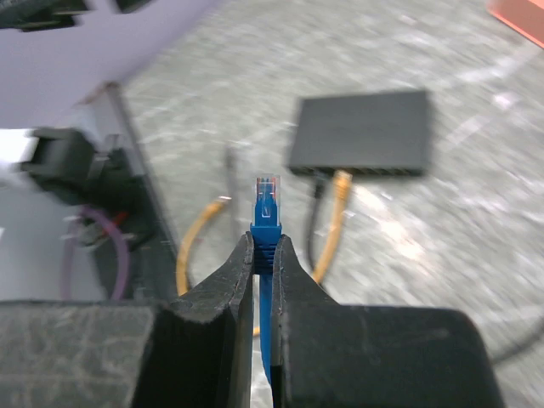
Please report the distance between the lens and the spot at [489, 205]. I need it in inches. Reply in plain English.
Looking through the camera, the spot at [489, 205] is about 12.9 inches away.
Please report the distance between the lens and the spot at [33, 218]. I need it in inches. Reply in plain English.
Looking through the camera, the spot at [33, 218] is about 24.0 inches away.
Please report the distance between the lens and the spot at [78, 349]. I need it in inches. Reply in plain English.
Looking through the camera, the spot at [78, 349] is about 1.2 inches away.
